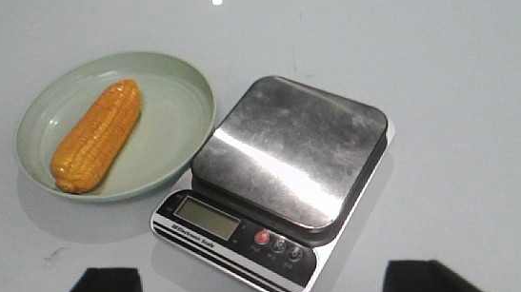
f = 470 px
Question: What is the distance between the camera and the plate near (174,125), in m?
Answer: 0.478 m

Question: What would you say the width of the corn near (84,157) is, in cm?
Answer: 4.4 cm

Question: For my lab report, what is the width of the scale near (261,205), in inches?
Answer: 5.5 in

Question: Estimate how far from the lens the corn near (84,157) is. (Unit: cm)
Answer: 41.3 cm

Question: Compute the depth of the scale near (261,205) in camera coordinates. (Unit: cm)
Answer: 37.1 cm

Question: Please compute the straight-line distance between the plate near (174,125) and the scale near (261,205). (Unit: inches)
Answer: 6.2 in

